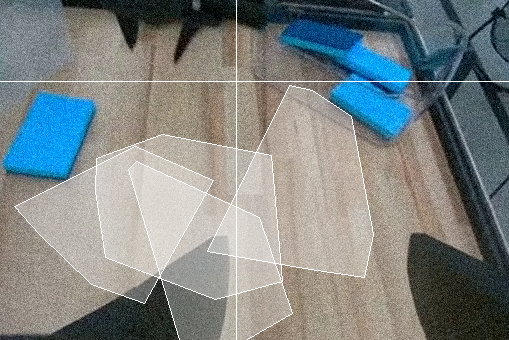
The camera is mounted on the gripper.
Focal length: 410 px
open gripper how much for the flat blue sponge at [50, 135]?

About 71 mm.

